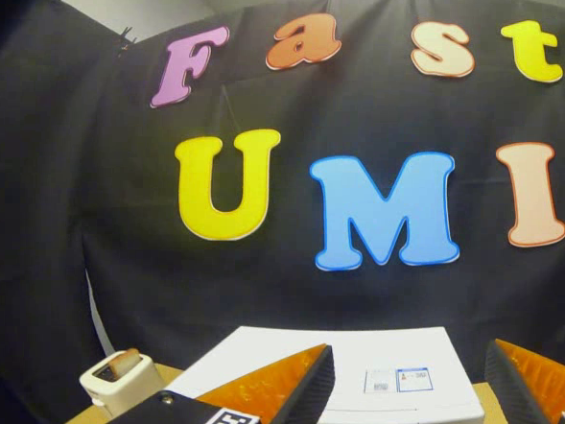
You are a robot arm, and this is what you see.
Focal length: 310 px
<question>Estimate the distance between the camera and the spot at (471,232). Give it in mm. No need to be exact. Digits only.</question>
<answer>604</answer>
<question>Checking: how far is the spot at (471,232) from the spot at (200,265) in mm? No need to be exact. Digits only.</question>
<answer>673</answer>
<question>Now find how far the spot at (361,270) is from the spot at (518,166). Give it in mm. No need to be exact. Digits only.</question>
<answer>473</answer>
<question>Give me the depth of the spot at (407,344). Give it in mm. No need to be exact. Digits only.</question>
<answer>417</answer>
<question>Given the spot at (517,323) and the spot at (236,309), return the one closer to the camera.</question>
<answer>spot at (517,323)</answer>
